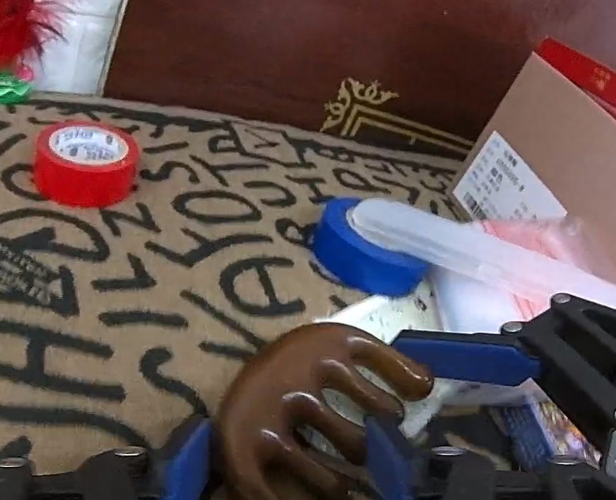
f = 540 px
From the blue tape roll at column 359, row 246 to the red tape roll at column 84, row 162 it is 12.4 cm.
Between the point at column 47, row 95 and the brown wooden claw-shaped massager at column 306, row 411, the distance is 25.2 cm.
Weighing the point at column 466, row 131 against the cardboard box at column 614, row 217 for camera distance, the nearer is the cardboard box at column 614, row 217.
